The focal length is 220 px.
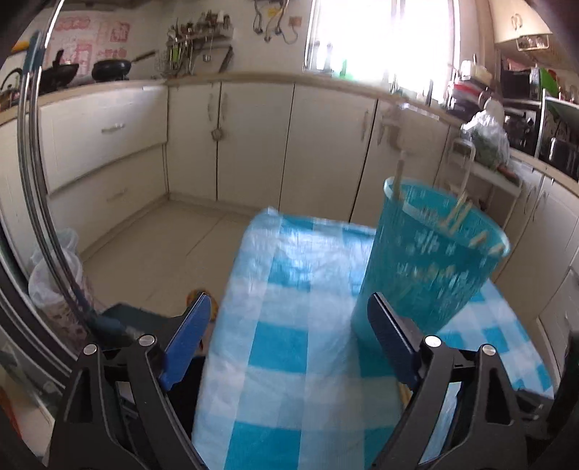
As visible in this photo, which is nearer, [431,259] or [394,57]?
[431,259]

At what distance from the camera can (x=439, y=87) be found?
1045 millimetres

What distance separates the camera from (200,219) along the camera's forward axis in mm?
1173

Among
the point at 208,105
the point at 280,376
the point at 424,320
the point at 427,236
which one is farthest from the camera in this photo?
the point at 208,105

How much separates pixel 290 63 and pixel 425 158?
107.1 cm

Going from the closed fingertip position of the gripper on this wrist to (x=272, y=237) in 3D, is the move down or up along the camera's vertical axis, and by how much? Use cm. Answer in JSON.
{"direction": "up", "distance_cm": 3.2}

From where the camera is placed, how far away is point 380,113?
794 mm

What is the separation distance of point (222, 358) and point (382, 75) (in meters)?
1.681

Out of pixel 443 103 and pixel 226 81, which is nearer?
pixel 226 81

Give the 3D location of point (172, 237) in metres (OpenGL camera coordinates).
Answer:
(-0.576, -0.012, -1.011)

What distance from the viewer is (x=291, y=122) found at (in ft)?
3.019

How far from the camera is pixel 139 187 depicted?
1.004 metres

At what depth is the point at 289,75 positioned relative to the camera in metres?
0.806

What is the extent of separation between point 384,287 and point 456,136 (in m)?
1.011

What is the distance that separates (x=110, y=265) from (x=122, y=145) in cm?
55.9

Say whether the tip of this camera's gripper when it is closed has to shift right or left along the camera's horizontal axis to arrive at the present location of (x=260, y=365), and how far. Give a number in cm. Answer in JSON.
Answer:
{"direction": "left", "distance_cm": 2.6}

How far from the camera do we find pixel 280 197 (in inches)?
44.59

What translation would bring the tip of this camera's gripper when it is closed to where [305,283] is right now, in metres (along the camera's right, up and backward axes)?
(0.023, -0.028, -0.155)

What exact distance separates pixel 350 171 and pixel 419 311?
3.001ft

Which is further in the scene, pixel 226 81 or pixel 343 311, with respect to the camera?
pixel 226 81

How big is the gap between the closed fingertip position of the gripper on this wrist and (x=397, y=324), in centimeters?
6.8

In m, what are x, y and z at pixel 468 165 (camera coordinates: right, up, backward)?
(0.679, 0.265, -0.603)

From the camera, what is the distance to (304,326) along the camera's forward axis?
0.230m

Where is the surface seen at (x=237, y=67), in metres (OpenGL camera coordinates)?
(-0.356, 1.201, -1.227)

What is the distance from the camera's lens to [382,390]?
16.6 centimetres

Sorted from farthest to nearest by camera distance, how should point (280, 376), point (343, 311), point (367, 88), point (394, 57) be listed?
point (394, 57) → point (367, 88) → point (343, 311) → point (280, 376)

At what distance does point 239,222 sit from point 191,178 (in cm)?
39.9
